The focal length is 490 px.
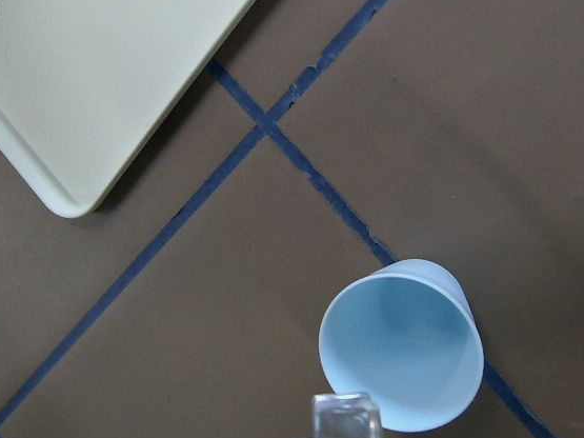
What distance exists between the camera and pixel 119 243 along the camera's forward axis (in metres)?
0.383

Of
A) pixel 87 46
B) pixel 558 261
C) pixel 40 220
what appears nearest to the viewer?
pixel 558 261

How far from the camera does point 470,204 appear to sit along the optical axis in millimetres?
285

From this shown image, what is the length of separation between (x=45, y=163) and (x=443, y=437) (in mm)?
359

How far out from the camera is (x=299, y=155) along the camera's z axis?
32.0 cm

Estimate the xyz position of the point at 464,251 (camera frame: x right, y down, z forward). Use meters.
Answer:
(0.104, 0.019, 0.289)

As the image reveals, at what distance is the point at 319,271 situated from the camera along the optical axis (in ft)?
1.066

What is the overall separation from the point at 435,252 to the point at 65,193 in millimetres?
289

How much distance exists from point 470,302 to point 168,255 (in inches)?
8.46

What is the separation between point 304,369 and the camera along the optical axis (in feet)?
1.108

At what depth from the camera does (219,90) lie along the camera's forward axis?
335 mm

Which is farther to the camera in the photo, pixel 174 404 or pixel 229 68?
pixel 174 404

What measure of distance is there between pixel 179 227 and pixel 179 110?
0.085 meters

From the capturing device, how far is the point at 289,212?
0.328m

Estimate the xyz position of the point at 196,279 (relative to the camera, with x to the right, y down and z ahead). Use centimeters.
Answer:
(-7.0, 4.4, 36.1)

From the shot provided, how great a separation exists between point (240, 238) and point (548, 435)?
22.8cm

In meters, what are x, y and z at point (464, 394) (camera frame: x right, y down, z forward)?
(0.080, 0.081, 0.225)

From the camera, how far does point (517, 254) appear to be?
10.98 inches

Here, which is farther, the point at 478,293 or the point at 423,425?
the point at 478,293

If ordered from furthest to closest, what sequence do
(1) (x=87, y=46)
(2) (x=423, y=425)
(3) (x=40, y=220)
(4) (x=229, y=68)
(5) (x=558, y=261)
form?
(3) (x=40, y=220)
(1) (x=87, y=46)
(4) (x=229, y=68)
(5) (x=558, y=261)
(2) (x=423, y=425)

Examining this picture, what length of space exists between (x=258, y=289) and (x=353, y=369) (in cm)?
10.8

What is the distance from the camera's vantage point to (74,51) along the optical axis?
1.232ft

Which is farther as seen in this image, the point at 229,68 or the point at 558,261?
the point at 229,68
